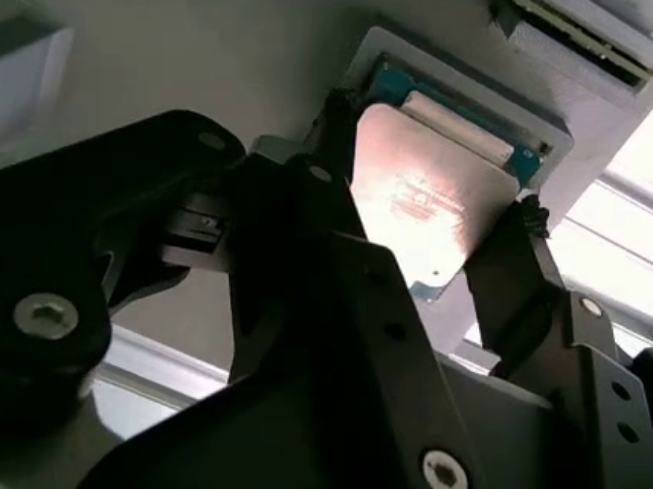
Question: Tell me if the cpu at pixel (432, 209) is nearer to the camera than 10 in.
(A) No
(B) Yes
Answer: B

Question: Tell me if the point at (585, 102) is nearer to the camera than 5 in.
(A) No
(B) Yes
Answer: A

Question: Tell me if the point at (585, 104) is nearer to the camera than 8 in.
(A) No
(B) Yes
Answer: B

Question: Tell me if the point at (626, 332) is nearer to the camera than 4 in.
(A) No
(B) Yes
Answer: A

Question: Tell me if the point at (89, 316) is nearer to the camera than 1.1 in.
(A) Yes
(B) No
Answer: B

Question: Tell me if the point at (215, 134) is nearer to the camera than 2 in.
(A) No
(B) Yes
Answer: A

